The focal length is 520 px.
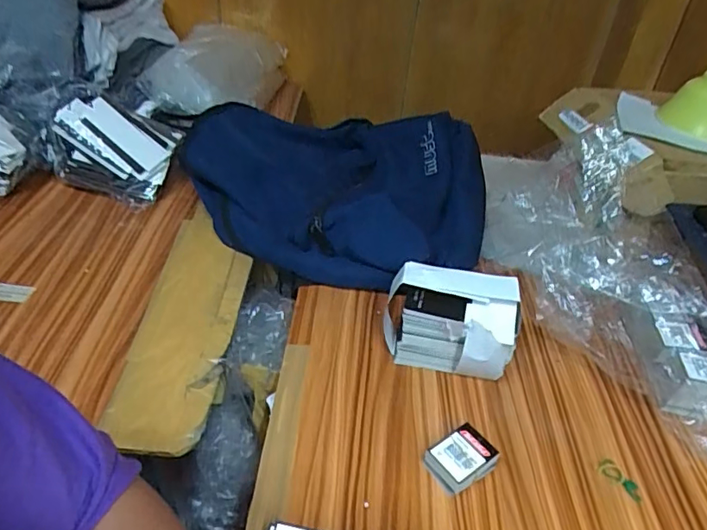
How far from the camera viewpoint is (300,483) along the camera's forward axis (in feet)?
1.45

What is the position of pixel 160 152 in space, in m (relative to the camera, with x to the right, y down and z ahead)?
(-0.276, -0.162, 0.749)

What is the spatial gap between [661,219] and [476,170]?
0.24 m

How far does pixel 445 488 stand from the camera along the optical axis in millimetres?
447

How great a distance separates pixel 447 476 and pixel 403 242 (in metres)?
0.26

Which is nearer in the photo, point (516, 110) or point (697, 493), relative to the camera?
point (697, 493)

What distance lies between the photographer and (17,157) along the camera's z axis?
71.5 centimetres

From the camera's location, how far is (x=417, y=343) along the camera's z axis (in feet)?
1.73

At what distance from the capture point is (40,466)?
0.27m

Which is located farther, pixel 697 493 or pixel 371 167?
pixel 371 167

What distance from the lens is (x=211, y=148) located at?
30.55 inches

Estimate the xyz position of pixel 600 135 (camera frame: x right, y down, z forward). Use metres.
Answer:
(0.252, -0.132, 0.538)

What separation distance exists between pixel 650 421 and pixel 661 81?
0.80 metres

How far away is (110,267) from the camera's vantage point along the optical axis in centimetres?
63.9

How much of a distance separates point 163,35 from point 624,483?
1.07 m

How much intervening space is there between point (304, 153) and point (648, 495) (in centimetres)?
57.5

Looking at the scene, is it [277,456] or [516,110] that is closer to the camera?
[277,456]

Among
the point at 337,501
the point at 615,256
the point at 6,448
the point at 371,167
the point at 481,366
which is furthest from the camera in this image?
the point at 371,167

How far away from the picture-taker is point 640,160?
638 millimetres

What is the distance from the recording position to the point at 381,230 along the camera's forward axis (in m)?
0.60

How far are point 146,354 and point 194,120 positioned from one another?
0.45m

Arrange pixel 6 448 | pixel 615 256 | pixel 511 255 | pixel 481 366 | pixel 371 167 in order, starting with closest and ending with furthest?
pixel 6 448 → pixel 481 366 → pixel 615 256 → pixel 511 255 → pixel 371 167

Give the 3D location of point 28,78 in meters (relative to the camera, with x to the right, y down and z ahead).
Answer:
(-0.454, -0.260, 0.728)
